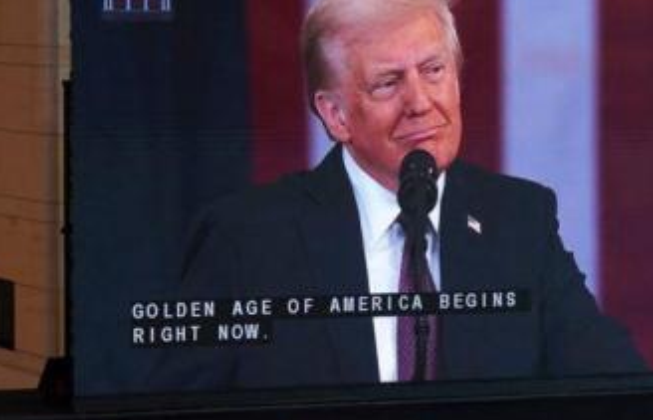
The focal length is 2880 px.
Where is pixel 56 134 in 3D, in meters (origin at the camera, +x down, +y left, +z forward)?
(-0.59, 2.12, 22.73)

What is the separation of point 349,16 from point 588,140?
190 cm

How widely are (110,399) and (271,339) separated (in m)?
1.11

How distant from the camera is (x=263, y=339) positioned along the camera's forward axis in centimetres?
1840

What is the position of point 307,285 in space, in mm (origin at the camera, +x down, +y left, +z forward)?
(484, 121, 18426)

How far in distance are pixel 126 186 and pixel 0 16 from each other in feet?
18.9

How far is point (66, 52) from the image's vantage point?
22597 mm

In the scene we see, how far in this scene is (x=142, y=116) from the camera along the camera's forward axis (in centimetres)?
1802

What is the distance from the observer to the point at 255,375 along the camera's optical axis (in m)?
18.4

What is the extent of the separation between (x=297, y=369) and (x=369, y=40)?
2.15 metres

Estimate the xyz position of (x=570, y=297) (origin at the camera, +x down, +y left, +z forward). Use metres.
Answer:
(0.58, -1.62, 19.08)

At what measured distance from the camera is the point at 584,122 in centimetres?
1897

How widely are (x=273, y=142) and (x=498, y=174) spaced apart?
1544 mm

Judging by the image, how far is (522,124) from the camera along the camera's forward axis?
1878 cm

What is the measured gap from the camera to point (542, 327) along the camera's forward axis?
62.6ft

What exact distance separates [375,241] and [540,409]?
1.59m

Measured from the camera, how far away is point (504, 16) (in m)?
18.7

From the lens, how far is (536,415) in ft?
62.0
